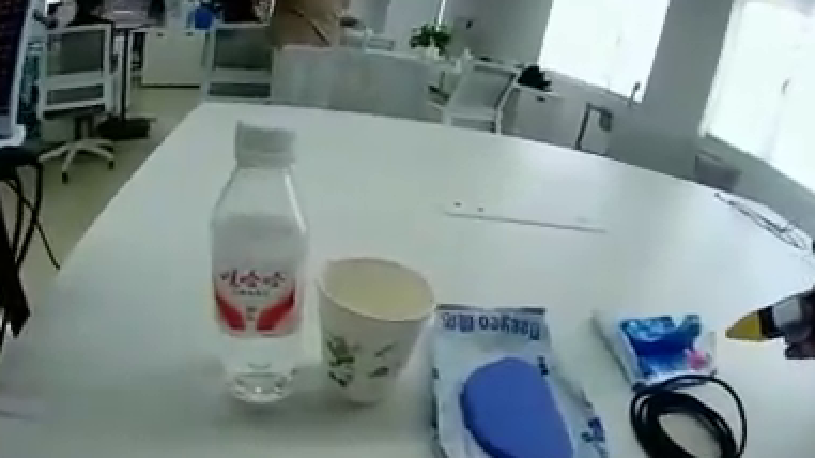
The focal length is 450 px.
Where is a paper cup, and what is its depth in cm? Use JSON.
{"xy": [373, 298], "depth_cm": 29.7}
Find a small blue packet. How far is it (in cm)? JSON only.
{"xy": [473, 337], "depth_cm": 37.0}
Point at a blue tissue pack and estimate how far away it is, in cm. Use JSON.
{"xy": [512, 420], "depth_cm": 29.8}
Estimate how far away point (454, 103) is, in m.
2.594
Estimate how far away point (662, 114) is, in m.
2.810
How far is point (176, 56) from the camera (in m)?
4.429
